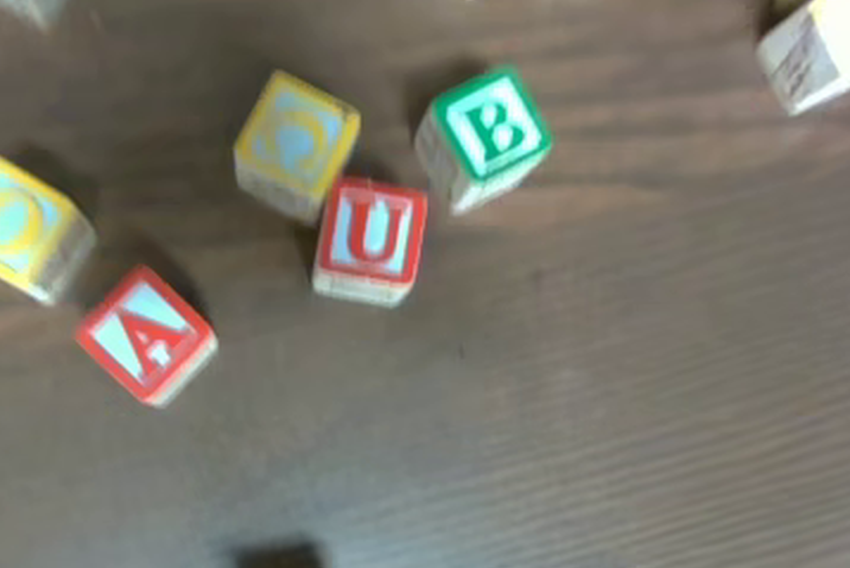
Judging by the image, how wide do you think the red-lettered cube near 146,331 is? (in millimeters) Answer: 34 mm
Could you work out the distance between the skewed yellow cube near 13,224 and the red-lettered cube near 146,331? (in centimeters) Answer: 5.0 cm
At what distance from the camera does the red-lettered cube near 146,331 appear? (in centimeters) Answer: 22.5 cm
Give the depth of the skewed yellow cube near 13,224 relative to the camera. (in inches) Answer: 8.8 in
